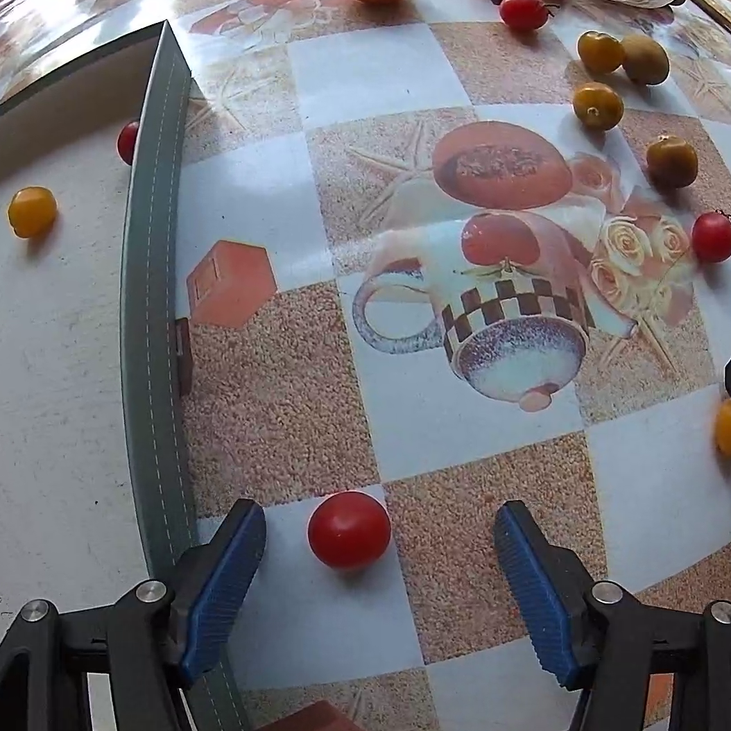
Q1. Who is nearer to the camera, the red cherry tomato near (349, 530) or the table near (514, 449)? Return JSON.
A1. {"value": "red cherry tomato"}

Q2. I'd like the distance from the camera to the tray near (154, 311). (in inches) Roughly is fine. Return JSON.
A2. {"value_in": 4}

